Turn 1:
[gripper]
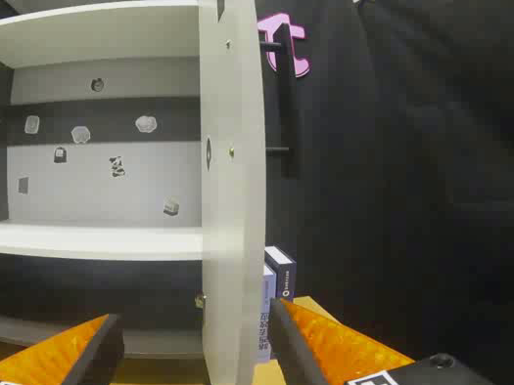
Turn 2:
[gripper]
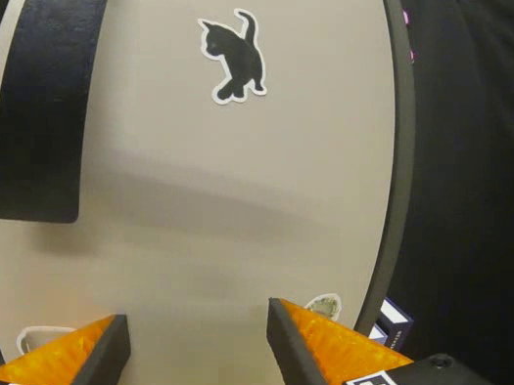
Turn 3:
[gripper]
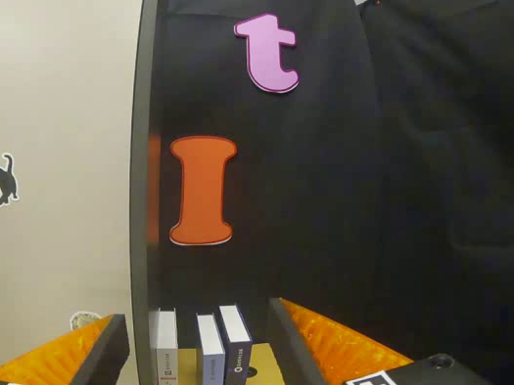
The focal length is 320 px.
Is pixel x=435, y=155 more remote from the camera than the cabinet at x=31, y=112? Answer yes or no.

Yes.

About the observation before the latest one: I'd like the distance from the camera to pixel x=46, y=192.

Estimated at 9.6 cm.

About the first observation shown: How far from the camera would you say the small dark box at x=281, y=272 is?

The small dark box at x=281, y=272 sits about 54.0 cm away.

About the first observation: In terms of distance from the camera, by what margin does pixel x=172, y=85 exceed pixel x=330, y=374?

About 56.7 cm.

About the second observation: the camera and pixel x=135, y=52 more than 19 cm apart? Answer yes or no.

No.

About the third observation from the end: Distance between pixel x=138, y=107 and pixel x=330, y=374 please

They're about 68.5 cm apart.

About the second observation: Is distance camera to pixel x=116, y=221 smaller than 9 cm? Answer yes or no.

No.

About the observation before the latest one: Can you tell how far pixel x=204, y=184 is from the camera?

It's roughly 15.2 cm from the lens.

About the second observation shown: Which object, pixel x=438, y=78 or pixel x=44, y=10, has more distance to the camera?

Pixel x=438, y=78 is farther.

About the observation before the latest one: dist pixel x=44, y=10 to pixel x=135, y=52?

It comes to 5.3 cm.

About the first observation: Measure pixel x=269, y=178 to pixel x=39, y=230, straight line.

Somewhere around 60.8 cm.

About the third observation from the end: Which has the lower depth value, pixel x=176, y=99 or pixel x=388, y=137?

I'd say pixel x=176, y=99.

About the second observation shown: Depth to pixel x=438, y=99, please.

Roughly 65.7 cm.

